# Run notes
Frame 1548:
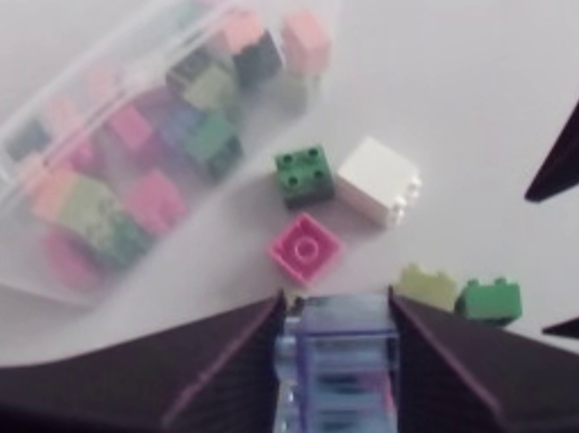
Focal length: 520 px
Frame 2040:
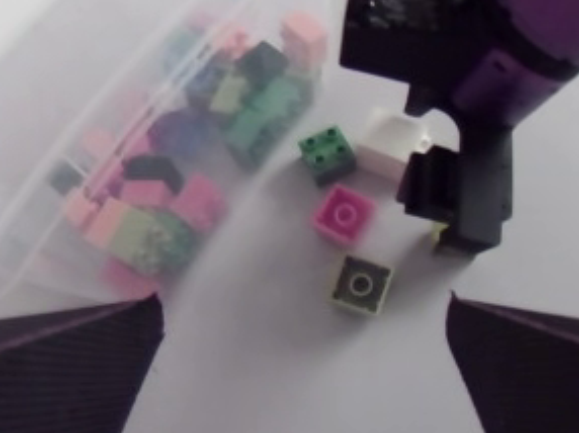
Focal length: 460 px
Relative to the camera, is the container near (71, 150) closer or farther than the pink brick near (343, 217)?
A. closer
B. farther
A.
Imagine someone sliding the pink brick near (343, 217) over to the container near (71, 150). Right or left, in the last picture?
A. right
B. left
B.
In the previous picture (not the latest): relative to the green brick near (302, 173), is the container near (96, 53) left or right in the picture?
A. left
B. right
A.
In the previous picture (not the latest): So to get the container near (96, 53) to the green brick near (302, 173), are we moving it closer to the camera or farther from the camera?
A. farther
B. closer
A.
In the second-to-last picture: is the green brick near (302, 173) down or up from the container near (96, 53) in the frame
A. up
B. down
B.
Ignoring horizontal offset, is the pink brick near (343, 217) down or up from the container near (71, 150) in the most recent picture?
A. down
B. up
A.
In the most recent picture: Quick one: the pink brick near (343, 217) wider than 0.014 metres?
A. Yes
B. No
A.
